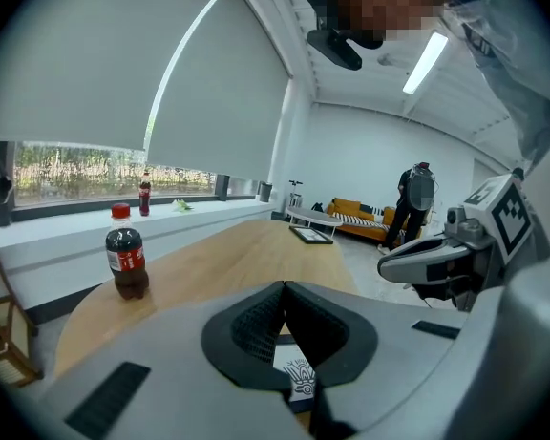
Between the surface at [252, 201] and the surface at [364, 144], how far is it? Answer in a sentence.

A straight line from the surface at [364, 144] to the surface at [252, 201] would be 2.53 metres long.

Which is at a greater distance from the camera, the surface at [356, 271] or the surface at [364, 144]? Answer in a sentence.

Of the pair the surface at [356, 271] and the surface at [364, 144], the one farther out is the surface at [364, 144].

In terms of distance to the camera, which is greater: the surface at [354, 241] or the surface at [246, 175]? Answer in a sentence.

Of the surface at [354, 241] and the surface at [246, 175], the more distant from the viewpoint is the surface at [354, 241].

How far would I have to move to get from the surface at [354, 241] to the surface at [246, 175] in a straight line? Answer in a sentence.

The straight-line distance between the surface at [354, 241] and the surface at [246, 175] is 2.06 metres.

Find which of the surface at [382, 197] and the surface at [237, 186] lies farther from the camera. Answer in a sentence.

Between the surface at [382, 197] and the surface at [237, 186], the object deeper in the scene is the surface at [382, 197].

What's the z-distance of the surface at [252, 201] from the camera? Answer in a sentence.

Looking through the camera, the surface at [252, 201] is about 1.86 metres away.

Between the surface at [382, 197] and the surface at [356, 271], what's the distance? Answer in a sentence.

The distance of the surface at [382, 197] from the surface at [356, 271] is about 2.00 metres.

